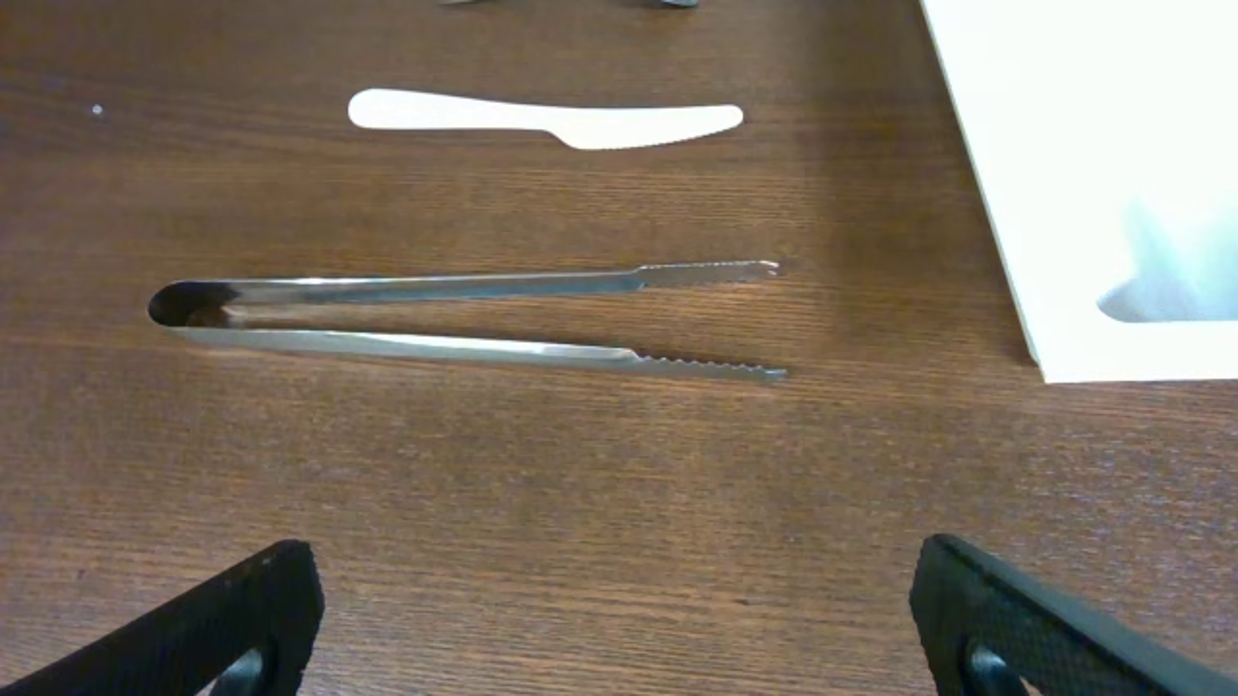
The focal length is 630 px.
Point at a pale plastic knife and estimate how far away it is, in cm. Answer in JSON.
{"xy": [389, 109], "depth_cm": 28.6}
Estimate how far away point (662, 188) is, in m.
0.25
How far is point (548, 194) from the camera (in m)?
0.25
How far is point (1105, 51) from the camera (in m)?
0.25
